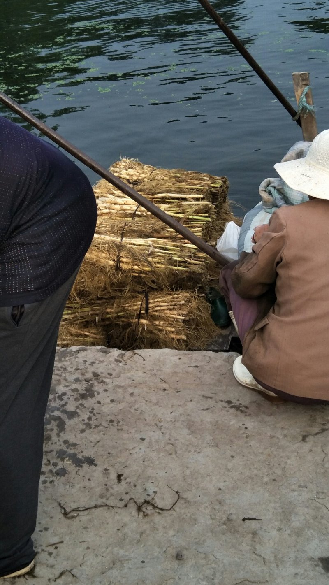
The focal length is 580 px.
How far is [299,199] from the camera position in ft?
12.2

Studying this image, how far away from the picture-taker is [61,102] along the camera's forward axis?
1191 cm

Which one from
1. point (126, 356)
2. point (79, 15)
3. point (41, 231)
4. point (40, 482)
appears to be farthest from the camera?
point (79, 15)

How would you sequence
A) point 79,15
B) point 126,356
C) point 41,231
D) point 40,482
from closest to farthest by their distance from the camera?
point 41,231, point 40,482, point 126,356, point 79,15

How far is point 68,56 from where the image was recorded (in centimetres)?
1445

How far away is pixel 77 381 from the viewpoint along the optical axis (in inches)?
123

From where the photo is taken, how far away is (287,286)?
269 centimetres

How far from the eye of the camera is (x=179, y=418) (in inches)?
114

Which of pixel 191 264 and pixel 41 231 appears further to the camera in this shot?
pixel 191 264

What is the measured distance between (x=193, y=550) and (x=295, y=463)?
2.08 feet

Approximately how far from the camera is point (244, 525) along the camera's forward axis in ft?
7.57

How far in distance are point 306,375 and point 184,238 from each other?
1.54m

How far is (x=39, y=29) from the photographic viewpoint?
16.6 metres

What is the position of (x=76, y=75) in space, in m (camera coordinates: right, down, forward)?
(-2.00, -4.95, 13.29)

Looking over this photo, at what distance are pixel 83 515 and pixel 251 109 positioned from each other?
382 inches

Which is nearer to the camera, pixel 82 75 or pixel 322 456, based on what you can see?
pixel 322 456

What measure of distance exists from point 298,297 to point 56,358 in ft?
4.71

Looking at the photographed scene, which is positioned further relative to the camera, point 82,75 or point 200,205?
point 82,75

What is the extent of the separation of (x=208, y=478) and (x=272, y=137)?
8.14 meters

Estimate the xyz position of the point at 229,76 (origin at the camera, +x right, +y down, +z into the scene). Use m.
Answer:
(1.39, -4.60, 12.39)

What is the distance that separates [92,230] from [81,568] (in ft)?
4.11

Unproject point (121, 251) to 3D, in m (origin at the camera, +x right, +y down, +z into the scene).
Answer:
(-0.29, -0.29, 4.03)

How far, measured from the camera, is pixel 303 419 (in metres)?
2.83
